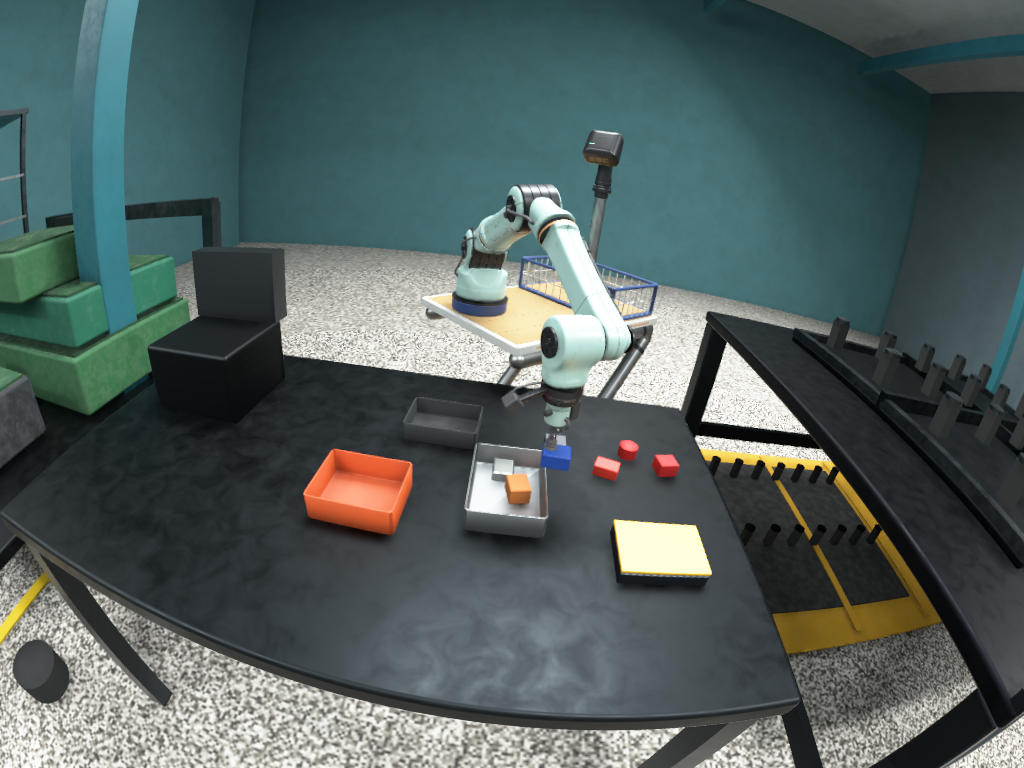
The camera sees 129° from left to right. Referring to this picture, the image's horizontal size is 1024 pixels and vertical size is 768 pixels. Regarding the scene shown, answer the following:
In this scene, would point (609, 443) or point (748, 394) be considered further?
point (748, 394)

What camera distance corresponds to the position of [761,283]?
6.707 meters

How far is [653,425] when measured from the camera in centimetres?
114.2

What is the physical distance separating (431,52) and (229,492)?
7077 millimetres

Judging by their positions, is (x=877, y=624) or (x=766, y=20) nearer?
(x=877, y=624)

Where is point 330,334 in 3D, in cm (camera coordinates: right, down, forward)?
(-150.5, -41.0, 353.8)

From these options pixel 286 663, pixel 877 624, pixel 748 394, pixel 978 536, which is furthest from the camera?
pixel 748 394

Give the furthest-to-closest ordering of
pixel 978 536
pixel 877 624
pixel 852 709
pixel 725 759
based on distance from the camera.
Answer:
pixel 877 624 → pixel 852 709 → pixel 725 759 → pixel 978 536

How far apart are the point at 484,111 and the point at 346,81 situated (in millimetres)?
2316

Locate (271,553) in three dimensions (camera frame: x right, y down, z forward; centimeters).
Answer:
(-38.5, 27.1, 62.1)

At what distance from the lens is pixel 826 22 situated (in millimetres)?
4114

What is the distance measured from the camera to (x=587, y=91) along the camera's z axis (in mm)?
5646

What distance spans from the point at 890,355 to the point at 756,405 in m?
2.155

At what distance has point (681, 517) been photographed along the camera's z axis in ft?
2.708

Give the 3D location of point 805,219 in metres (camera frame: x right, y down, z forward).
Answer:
(4.909, -2.751, 6.131)

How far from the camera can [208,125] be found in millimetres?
5041

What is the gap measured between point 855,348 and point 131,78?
7.455 metres

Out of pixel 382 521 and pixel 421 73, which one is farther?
pixel 421 73

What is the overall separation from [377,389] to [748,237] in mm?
7129

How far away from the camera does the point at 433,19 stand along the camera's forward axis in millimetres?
5223

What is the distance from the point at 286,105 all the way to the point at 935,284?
37.054 feet

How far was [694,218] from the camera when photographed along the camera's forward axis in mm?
6366

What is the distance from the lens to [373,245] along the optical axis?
22.661 ft
